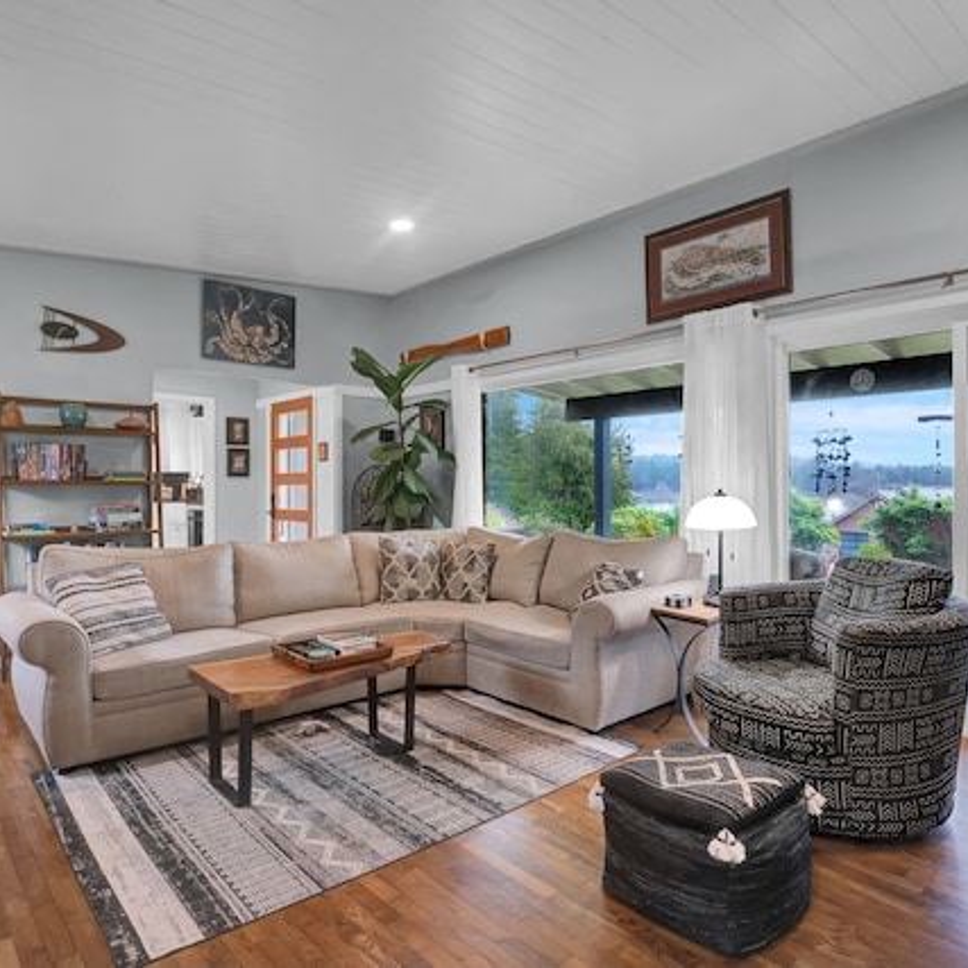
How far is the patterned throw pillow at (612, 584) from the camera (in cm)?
369.5
